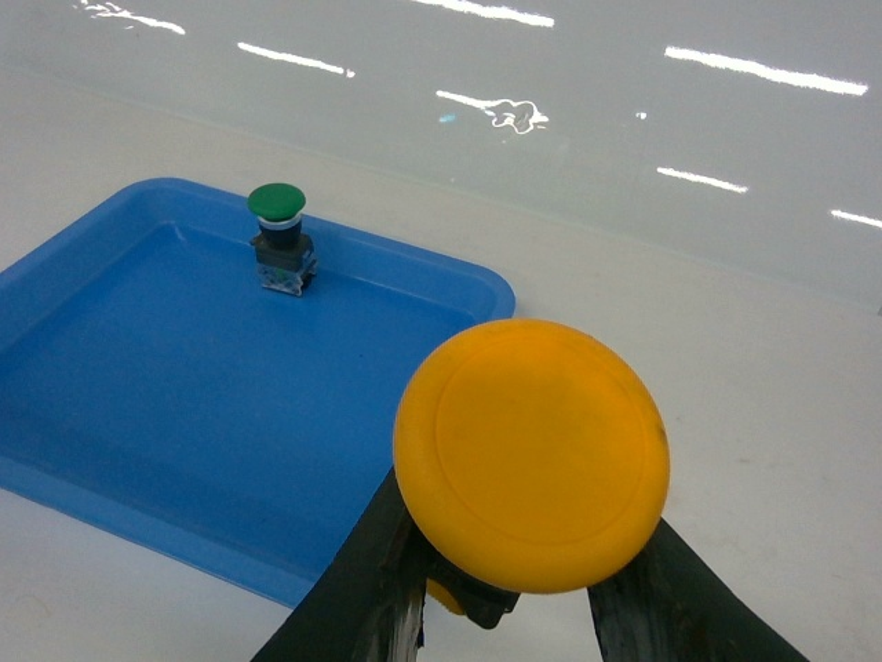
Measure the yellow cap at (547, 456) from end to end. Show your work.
Physical span: about 3.6 cm
Opposite edges: (394, 456), (667, 456)
Span in pixels = 667 - 394 = 273 px
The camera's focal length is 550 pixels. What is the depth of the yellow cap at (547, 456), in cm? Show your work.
Depth = focal length * physical span / span in pixels = 550 * 3.6 / 273 = 7.3 cm
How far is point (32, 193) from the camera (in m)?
0.476
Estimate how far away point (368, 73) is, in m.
0.532
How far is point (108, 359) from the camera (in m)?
0.361
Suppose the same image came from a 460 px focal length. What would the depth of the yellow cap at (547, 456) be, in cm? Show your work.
Depth = focal length * physical span / span in pixels = 460 * 3.6 / 273 = 6.1 cm
